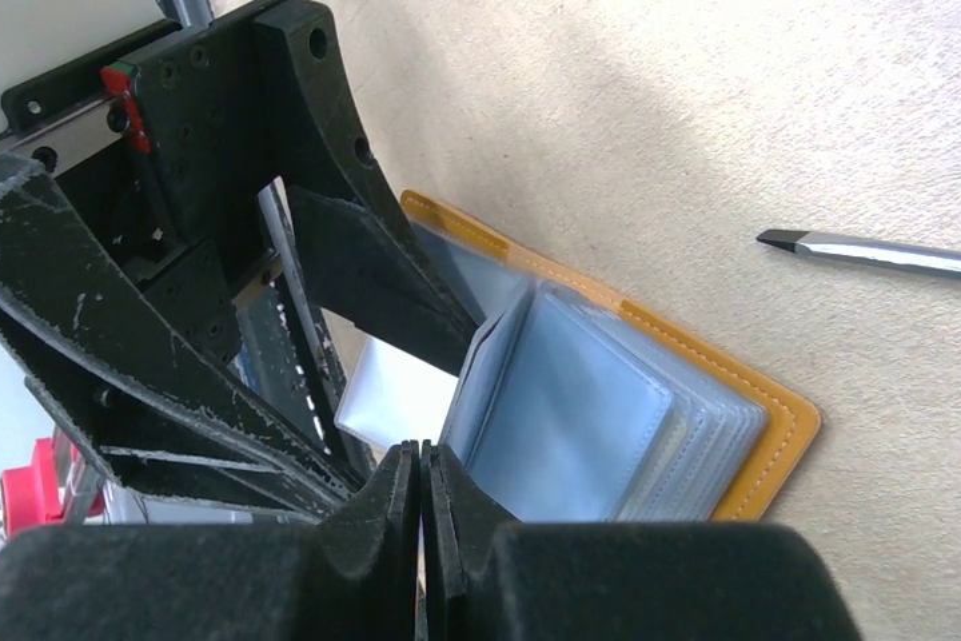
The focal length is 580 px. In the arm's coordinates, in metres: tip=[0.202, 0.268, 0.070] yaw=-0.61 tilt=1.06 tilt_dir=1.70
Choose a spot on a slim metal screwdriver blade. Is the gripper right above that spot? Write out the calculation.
Slim metal screwdriver blade: at (916, 259)
Going straight down, the gripper lands at: (521, 407)
Gap right in the image ≈ 0.087 m
Gap up in the image ≈ 0.044 m
Image right, in the arm's axes = (cos(yaw), sin(yaw)) = (cos(-0.61), sin(-0.61)) = (0.820, -0.573)
Image up, in the arm's axes = (-sin(yaw), cos(yaw)) = (0.573, 0.820)
Move = gap right × image right + gap up × image up = 0.087 × (0.820, -0.573) + 0.044 × (0.573, 0.820) = (0.097, -0.014) m
Goal = tip + move = (0.202, 0.268) + (0.097, -0.014) = (0.299, 0.254) m
Length of the move = √(0.097² + (-0.014)²) = 0.098 m
Lined up (within 0.02 m)? 0.098 ≥ 0.02, so no
